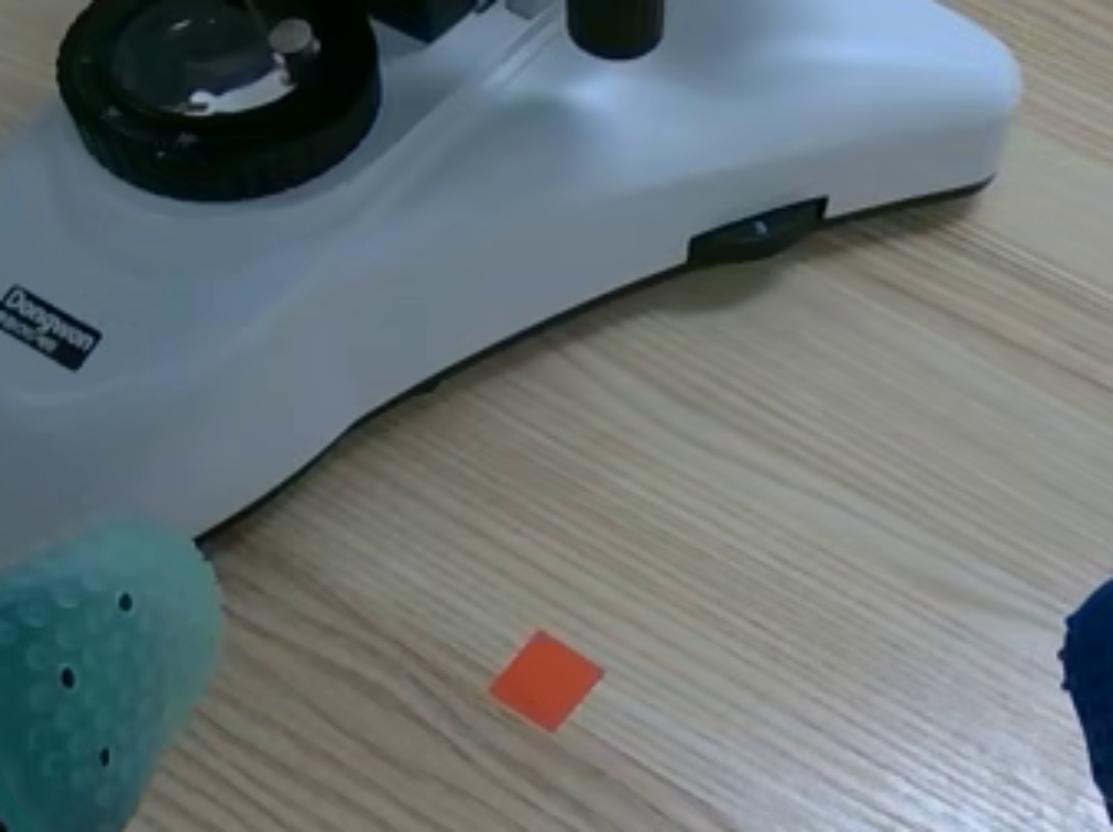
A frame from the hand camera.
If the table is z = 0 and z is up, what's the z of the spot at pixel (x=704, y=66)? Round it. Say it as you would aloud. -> six centimetres
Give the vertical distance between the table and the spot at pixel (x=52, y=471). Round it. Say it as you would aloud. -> four centimetres
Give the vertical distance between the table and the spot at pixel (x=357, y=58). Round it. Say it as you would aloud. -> eight centimetres
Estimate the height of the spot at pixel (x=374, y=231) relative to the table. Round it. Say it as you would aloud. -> six centimetres
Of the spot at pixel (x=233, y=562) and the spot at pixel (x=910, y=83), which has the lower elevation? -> the spot at pixel (x=233, y=562)
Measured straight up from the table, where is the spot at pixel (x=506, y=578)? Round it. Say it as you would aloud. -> zero centimetres
